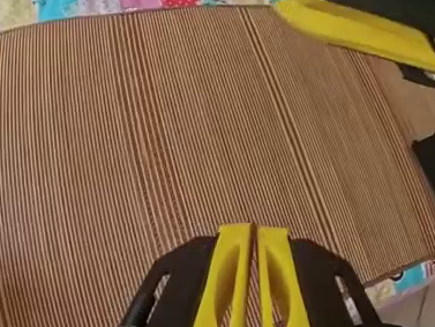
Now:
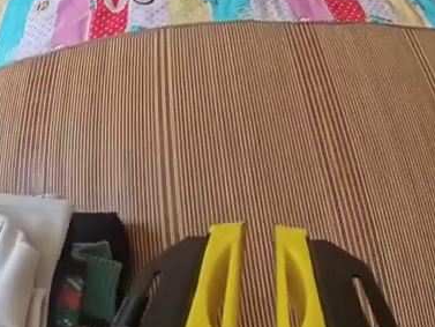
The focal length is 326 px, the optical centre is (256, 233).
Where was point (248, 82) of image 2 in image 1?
[62, 81]
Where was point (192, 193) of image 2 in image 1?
[5, 202]
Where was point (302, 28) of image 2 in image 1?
[126, 18]
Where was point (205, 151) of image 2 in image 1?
[17, 158]
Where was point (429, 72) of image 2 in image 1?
[260, 48]
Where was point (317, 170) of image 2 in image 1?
[128, 162]
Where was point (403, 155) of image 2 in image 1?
[222, 136]
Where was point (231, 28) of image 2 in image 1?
[53, 28]
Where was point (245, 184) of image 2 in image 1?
[54, 186]
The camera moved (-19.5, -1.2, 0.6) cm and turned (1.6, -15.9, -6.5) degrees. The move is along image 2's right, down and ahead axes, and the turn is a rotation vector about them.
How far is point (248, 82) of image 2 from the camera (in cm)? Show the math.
Same point in image 1: (62, 81)
Lens distortion: too large to triangulate
Depth by eye ~ 71.3 cm
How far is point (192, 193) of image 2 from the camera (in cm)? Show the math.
Same point in image 1: (5, 202)
Lens distortion: too large to triangulate
Depth by eye ~ 64.2 cm
